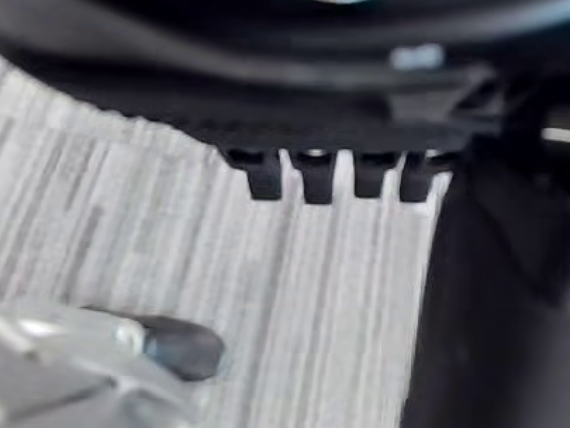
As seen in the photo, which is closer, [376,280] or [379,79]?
[379,79]

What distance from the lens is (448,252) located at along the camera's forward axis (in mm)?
60

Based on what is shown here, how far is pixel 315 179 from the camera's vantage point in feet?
0.56

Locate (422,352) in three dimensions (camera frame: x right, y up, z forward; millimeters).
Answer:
(23, -23, 65)

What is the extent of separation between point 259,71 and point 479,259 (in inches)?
1.45

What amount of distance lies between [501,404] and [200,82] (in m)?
0.05

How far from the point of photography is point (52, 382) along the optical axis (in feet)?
0.74

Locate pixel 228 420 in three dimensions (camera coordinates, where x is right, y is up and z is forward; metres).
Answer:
(-0.067, -0.257, 0.529)

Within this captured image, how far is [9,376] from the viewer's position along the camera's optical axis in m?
0.20

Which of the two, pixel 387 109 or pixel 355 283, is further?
pixel 355 283

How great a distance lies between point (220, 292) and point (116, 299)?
12.4 centimetres

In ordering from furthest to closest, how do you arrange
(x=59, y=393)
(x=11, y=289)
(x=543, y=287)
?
(x=11, y=289), (x=59, y=393), (x=543, y=287)

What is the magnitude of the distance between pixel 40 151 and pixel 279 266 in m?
0.35

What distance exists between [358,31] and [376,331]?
0.57m

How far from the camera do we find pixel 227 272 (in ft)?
1.90

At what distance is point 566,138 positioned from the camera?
4.5 cm

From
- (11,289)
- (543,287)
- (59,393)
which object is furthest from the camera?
(11,289)

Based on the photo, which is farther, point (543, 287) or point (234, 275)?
point (234, 275)

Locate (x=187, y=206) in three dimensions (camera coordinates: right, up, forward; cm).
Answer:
(-13.0, 0.8, 60.2)

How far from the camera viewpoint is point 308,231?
603 mm

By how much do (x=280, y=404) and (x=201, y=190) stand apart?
30.6cm

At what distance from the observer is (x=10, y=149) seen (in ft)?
1.99

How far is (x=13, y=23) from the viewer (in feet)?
0.17
